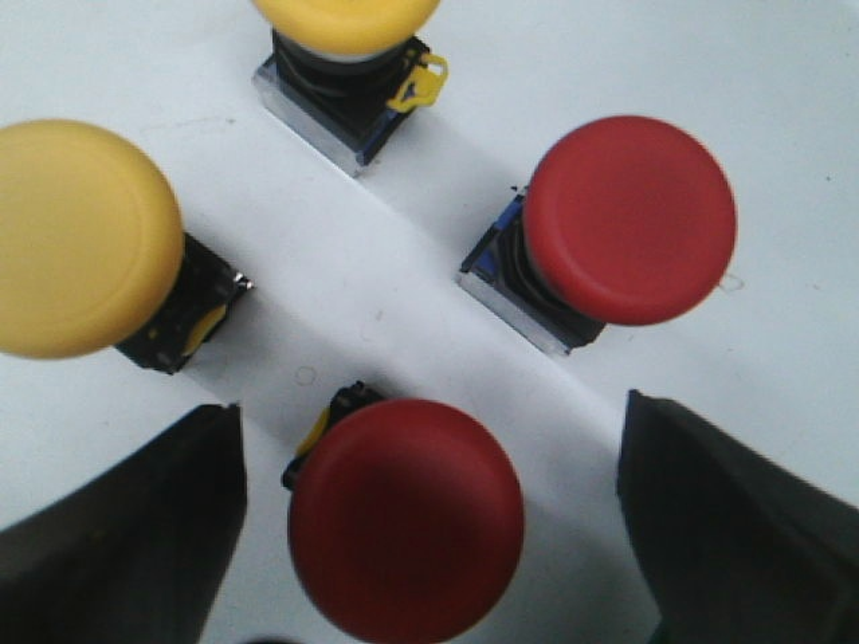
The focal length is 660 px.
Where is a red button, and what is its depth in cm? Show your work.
Position in the image: (631, 215)
Endpoints: (525, 220), (734, 220)
Size in the image = 734 - 525 = 209 px
Physical size ≈ 3.8 cm
Depth = focal length * physical size / size in the image = 660 * 3.8 / 209 = 12.0 cm
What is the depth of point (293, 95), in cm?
16.1
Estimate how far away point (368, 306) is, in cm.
18.5
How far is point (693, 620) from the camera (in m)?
0.09
